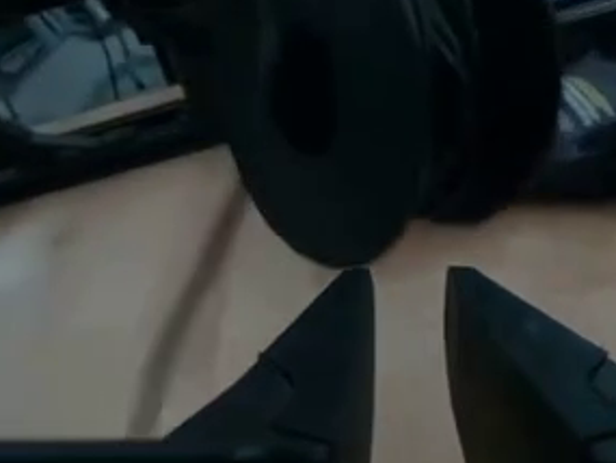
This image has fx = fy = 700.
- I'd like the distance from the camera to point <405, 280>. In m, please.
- Around 0.309 m.
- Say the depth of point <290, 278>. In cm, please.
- Point <290, 278> sits about 33.8 cm away.
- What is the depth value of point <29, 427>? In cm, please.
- 30.5 cm, roughly.
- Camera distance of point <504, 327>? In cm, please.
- It's roughly 8.3 cm from the lens.
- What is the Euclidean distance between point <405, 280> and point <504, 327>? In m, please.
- Somewhere around 0.227 m.
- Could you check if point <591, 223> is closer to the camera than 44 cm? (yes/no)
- yes
